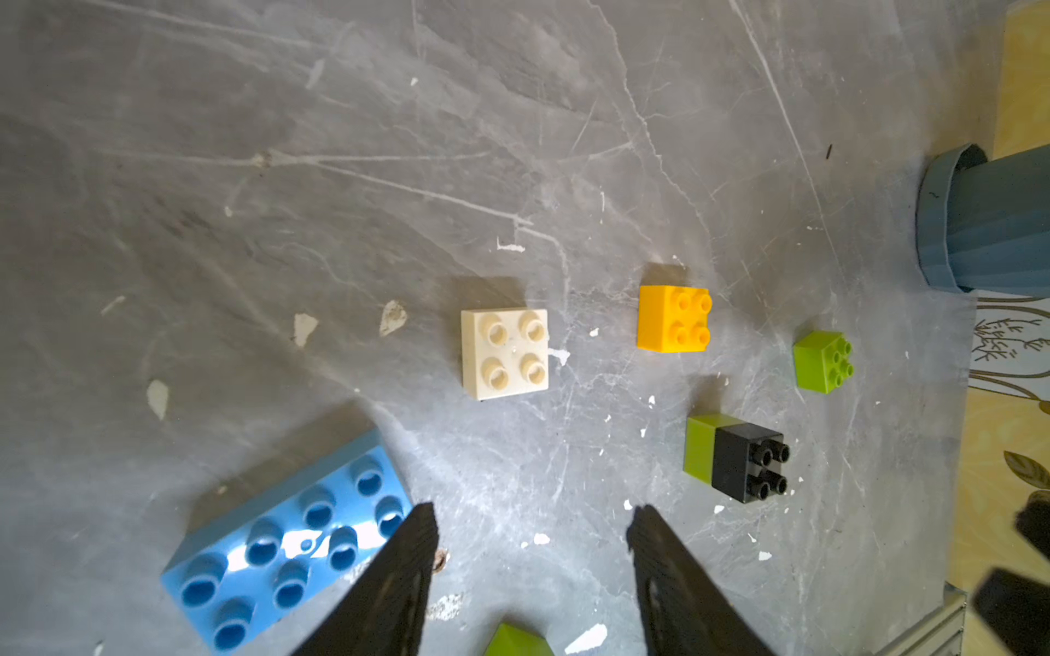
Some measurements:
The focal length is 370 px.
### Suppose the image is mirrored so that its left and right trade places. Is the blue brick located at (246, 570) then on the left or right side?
right

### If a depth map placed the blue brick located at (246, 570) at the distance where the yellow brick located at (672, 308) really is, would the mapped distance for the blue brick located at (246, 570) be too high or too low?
too high

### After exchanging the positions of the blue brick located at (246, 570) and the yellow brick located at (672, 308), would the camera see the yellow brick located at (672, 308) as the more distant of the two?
no

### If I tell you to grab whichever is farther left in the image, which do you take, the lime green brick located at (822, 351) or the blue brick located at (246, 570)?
the blue brick

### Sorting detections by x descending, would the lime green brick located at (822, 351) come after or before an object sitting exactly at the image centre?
before

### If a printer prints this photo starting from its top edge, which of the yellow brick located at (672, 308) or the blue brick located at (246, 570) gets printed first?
the yellow brick

